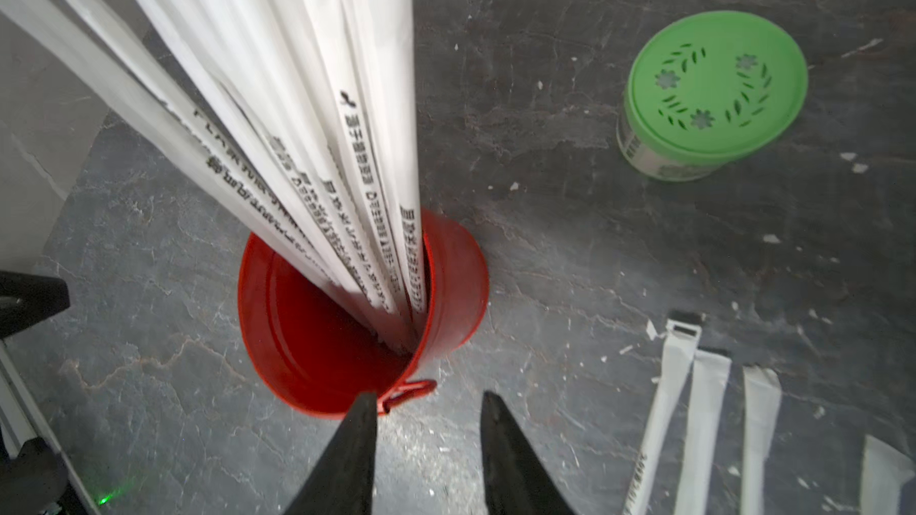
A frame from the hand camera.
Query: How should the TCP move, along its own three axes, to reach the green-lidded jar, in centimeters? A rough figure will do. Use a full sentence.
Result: Your fingertips get to the green-lidded jar if you move the hand 13 cm to the right, 7 cm up and 10 cm forward.
